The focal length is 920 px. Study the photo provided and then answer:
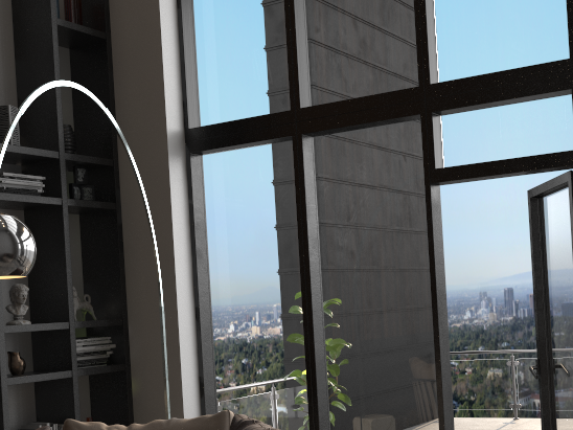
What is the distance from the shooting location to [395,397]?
519 cm

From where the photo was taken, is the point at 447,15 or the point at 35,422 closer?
the point at 447,15

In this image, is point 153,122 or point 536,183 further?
point 536,183

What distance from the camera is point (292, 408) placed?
5585 mm

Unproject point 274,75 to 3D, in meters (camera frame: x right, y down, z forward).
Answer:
(-0.07, -0.85, 5.79)

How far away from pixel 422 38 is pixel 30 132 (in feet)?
8.13

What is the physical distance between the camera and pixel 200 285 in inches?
234

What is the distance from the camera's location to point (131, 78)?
6.09 m

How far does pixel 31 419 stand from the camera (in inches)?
225

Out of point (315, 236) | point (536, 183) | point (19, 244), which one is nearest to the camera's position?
point (19, 244)

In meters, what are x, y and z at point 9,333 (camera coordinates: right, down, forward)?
(-1.66, 0.72, 5.68)

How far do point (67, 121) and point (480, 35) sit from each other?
2.80 meters

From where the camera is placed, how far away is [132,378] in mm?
5974

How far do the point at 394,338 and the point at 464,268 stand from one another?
18.4m

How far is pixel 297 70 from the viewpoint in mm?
5560

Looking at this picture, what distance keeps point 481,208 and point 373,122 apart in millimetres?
18466

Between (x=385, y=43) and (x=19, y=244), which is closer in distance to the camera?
(x=19, y=244)

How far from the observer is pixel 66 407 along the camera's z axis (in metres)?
5.61

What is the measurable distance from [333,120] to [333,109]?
0.07 meters

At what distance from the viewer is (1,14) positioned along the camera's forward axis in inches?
234

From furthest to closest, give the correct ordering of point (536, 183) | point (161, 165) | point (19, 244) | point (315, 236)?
point (536, 183) > point (161, 165) > point (315, 236) > point (19, 244)

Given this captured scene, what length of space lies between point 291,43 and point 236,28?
52 centimetres

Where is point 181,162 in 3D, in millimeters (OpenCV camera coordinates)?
(-659, -324, 5978)
